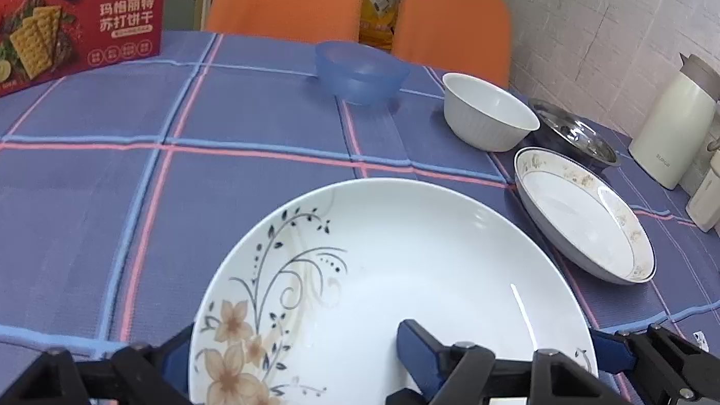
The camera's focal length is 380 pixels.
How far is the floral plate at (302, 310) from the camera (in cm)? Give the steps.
True size ≈ 9.2 cm
Edge pixels: (340, 183), (396, 390)
Apparent size = sqrt((396 - 340)^2 + (390 - 183)^2) = 214 px
Depth = focal length * true size / apparent size = 380 * 9.2 / 214 = 16.3 cm
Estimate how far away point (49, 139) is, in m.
0.24
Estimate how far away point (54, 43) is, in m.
0.28
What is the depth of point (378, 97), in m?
0.37
